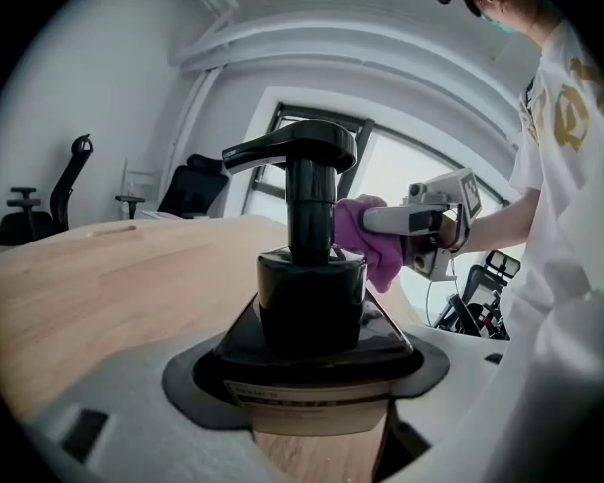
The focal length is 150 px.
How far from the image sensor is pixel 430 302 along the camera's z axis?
1.172m

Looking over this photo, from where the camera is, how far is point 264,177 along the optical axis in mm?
1468

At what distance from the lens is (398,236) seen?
0.159m

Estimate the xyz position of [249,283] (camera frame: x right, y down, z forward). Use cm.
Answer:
(-8.9, 7.1, 24.0)

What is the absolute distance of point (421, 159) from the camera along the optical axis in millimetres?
1032

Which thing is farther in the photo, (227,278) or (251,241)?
(251,241)

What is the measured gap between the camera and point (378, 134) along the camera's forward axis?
1102mm

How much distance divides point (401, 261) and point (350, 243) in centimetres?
6.9

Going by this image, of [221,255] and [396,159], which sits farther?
[396,159]

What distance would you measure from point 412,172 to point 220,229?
150.9cm

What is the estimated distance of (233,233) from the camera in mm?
435

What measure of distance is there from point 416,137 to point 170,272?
167.6cm

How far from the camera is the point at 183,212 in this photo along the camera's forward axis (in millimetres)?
1011

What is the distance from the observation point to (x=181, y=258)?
0.749ft

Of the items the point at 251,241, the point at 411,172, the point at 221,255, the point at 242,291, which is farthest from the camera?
the point at 411,172

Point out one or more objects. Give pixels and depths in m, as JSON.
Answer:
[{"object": "cloth", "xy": [367, 240], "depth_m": 0.156}]

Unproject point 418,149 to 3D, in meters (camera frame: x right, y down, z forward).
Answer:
(1.023, -0.830, 1.008)

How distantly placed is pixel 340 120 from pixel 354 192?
68.6 cm
